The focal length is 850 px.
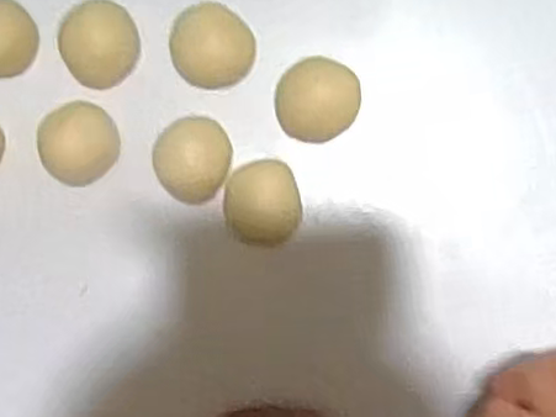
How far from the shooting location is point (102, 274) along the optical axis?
19.27 inches

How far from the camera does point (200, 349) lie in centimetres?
49.0

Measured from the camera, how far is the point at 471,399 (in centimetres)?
47.4

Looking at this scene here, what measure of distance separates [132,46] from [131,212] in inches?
3.74

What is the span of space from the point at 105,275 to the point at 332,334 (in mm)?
135

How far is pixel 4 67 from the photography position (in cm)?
47.0

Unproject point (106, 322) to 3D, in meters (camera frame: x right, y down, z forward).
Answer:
(-0.101, 0.067, 0.491)

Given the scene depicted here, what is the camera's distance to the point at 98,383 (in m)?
0.491

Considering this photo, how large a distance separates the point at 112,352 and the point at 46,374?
42 mm

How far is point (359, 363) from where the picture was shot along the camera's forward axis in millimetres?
478

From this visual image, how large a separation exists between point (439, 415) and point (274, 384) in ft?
0.305

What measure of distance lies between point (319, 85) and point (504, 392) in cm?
18.7

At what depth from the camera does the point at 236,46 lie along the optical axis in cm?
45.9

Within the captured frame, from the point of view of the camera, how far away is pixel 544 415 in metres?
0.435

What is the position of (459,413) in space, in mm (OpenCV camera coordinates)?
(100, 113, 475)

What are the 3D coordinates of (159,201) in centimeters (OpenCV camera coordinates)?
(-6.8, -0.4, 48.6)

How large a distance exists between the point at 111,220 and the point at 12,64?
10.4 centimetres

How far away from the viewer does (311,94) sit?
1.522 feet
